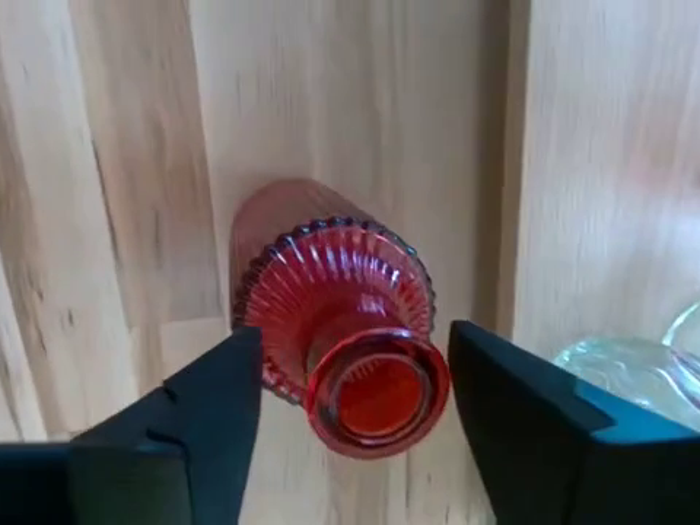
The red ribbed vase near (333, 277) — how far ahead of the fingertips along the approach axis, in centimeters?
1.0 centimeters
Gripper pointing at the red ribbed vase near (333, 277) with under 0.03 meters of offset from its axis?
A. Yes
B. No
A
